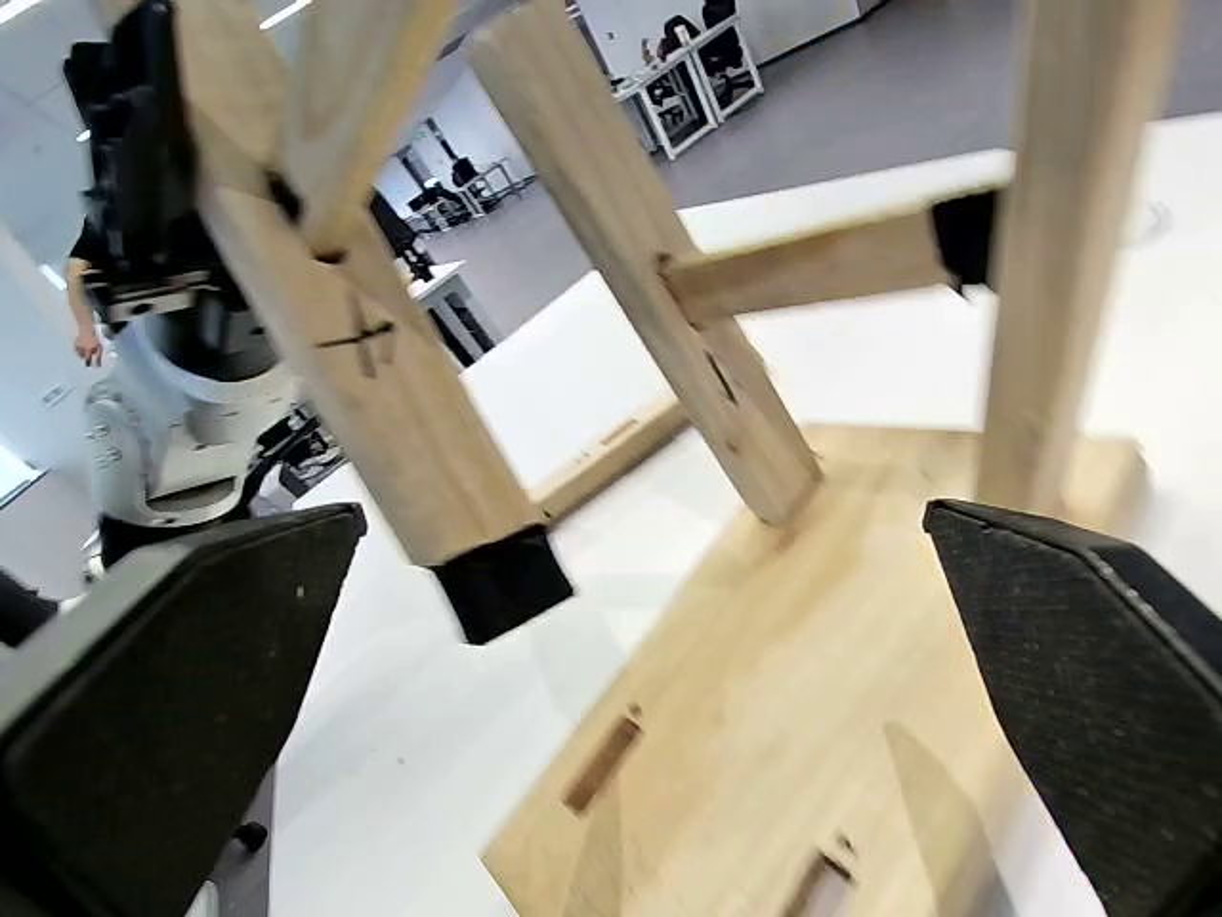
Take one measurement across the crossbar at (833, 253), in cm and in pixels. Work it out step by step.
Physical size ≈ 2.3 cm
Edges: (827, 225), (845, 299)
Size in pixels = √((845 − 827)² + (299 − 225)²) = 76 px
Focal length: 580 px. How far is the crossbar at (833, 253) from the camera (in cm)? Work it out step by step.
Distance from the camera = focal length × physical size / size in pixels = 580 × 2.3 / 76 = 17.6 cm
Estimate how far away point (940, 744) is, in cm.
16.1
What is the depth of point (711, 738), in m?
0.201
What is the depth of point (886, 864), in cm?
14.9
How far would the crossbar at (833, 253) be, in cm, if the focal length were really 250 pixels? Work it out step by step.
Distance from the camera = focal length × physical size / size in pixels = 250 × 2.3 / 76 = 7.6 cm
